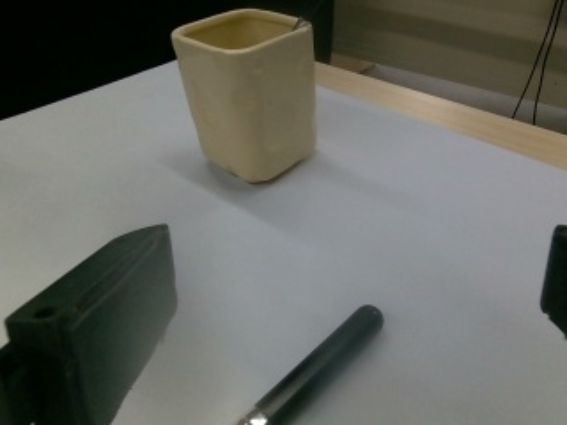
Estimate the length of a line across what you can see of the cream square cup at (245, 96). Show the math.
Actual span ≈ 9.7 cm
Edge pixels: (189, 111), (313, 79)
Apparent span = √((313 − 189)² + (111 − 79)²) = 128 px
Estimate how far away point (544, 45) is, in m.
1.19
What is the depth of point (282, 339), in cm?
20.8
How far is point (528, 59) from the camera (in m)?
1.24
